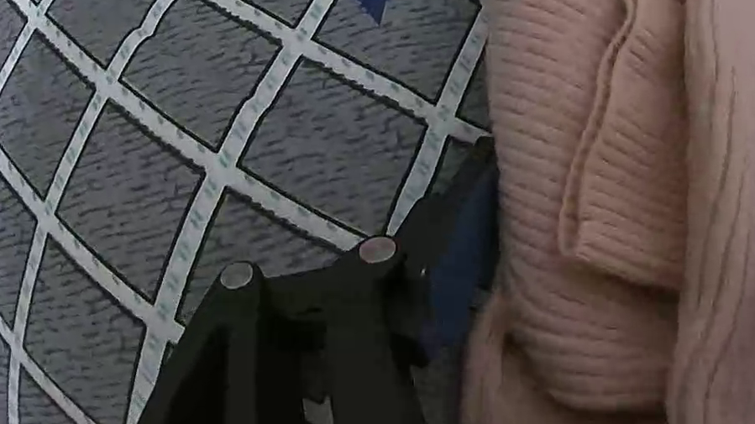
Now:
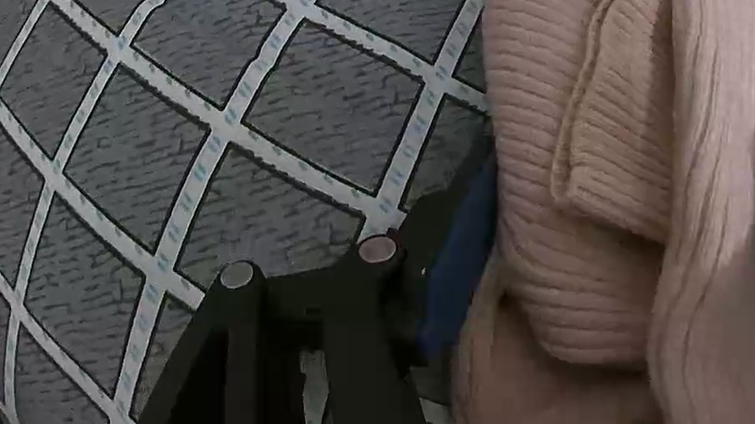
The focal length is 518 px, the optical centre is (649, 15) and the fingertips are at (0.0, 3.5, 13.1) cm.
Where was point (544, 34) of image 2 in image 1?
[551, 73]
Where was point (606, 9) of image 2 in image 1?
[617, 48]
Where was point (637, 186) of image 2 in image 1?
[647, 237]
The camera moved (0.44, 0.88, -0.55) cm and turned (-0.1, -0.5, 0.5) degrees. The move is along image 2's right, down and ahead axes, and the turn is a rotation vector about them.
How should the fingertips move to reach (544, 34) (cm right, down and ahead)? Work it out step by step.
Match in image 1: (551, 73)
Lens distortion: small
With the camera's turn undone = (551, 73) rotated by (0.1, 0.5, -0.5) degrees = (556, 73)
Shift in y = 73 - 34 = 39 px
Pixels from centre = 73 - 15 = 58 px
Depth = (focal length * move down - pixels from centre * move ahead) / shift = (518 * 0.88 - 58 * (-0.55)) / 39 = (455.84 - (-31.9)) / 39 = 487.74 / 39 = 12.5 cm
Right of the camera = (x - centre x) * depth / focal length = (544 - 649) * 12.5 / 518 = -2.5 cm
Down from the camera = (y - centre y) * depth / focal length = (34 - 15) * 12.5 / 518 = 0.5 cm
From the fingertips = (right, down, depth) - fingertips = (-2.5, 0.5, 12.5) - (0.0, 3.5, 13.1) = (-2.5, -3.0, -0.6) cm
Between the fingers? no
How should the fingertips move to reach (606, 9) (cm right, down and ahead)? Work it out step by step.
Match in image 1: (617, 48)
Lens distortion: small
With the camera's turn undone = (617, 48) rotated by (0.1, 0.5, -0.5) degrees = (622, 47)
Shift in y = 47 - 9 = 38 px
Pixels from centre = 47 - 15 = 32 px
Depth = (focal length * move down - pixels from centre * move ahead) / shift = (518 * 0.88 - 32 * (-0.55)) / 38 = (455.84 - (-17.6)) / 38 = 473.44 / 38 = 12.5 cm
Right of the camera = (x - centre x) * depth / focal length = (606 - 649) * 12.5 / 518 = -1.0 cm
Down from the camera = (y - centre y) * depth / focal length = (9 - 15) * 12.5 / 518 = -0.1 cm
From the fingertips = (right, down, depth) - fingertips = (-1.0, -0.1, 12.5) - (0.0, 3.5, 13.1) = (-1.0, -3.6, -0.6) cm
Between the fingers? no
